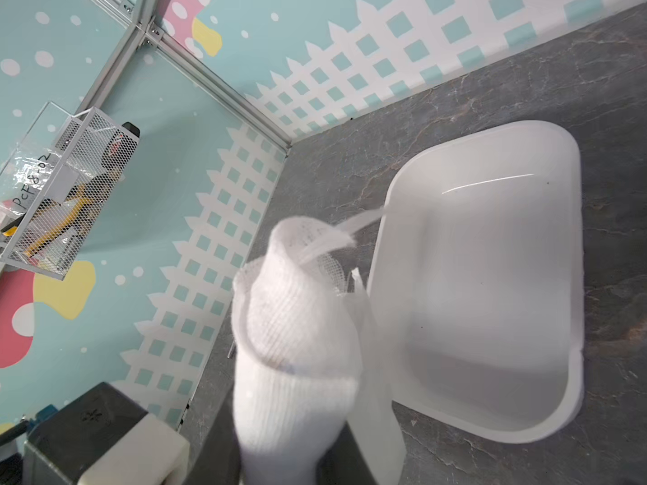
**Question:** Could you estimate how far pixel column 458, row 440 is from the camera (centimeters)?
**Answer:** 29.3 centimeters

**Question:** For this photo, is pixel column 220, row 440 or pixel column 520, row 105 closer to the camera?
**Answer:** pixel column 220, row 440

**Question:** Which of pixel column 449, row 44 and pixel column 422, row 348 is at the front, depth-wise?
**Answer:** pixel column 422, row 348

